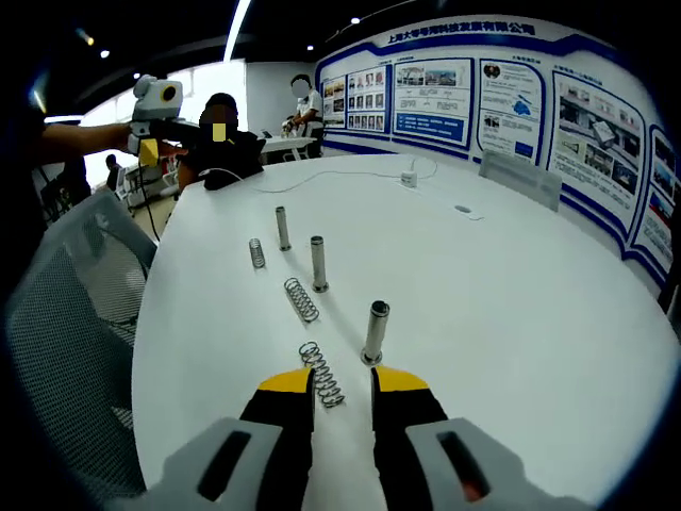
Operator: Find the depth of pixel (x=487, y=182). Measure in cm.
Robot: about 76.3 cm
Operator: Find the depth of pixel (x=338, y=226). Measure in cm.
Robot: about 34.6 cm
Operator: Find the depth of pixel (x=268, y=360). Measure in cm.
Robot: about 15.7 cm
